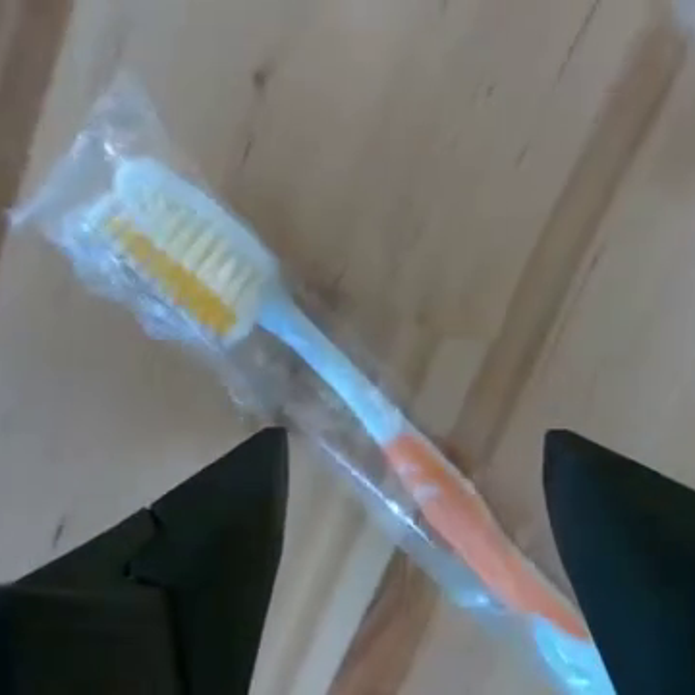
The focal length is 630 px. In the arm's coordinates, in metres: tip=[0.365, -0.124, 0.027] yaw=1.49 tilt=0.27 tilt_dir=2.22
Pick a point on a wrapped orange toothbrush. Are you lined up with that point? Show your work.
Wrapped orange toothbrush: pixel (311, 394)
Where the gripper would land: (396, 442)
Gap right in the picture ≈ -0.016 m
Gap up in the picture ≈ 0.010 m
Picture right, in the arm's axes = (cos(yaw), sin(yaw)) = (cos(1.49), sin(1.49)) = (0.081, 0.997)
Picture up, in the arm's axes = (-sin(yaw), cos(yaw)) = (-0.997, 0.081)
Move = gap right × picture right + gap up × picture up = -0.016 × (0.081, 0.997) + 0.010 × (-0.997, 0.081) = (-0.011, -0.015) m
Target = tip + move = (0.365, -0.124) + (-0.011, -0.015) = (0.354, -0.139) m
Distance to move = √((-0.011)² + (-0.015)²) = 0.019 m
Lined up (within 0.02 m)? 0.019 < 0.02, so yes
